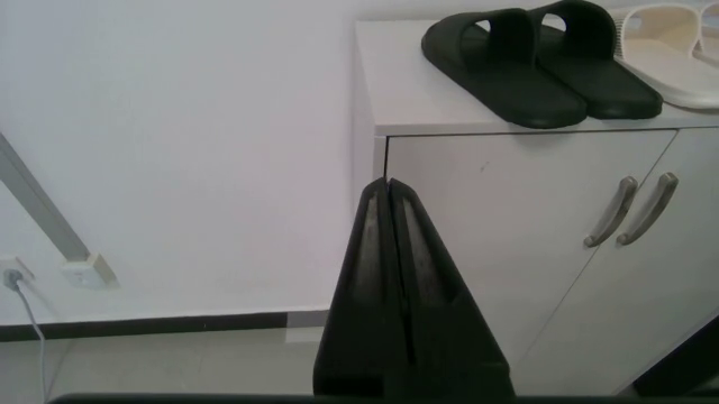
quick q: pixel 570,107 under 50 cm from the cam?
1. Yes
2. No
1. Yes
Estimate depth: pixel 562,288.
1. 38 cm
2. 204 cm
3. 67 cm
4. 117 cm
1. 38 cm
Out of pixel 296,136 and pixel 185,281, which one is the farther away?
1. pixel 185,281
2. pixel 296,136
1. pixel 185,281
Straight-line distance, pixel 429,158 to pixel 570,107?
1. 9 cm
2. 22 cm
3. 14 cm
1. 9 cm
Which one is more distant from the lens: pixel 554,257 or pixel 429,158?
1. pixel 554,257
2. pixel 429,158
1. pixel 554,257
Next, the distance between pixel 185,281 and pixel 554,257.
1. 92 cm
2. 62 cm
2. 62 cm
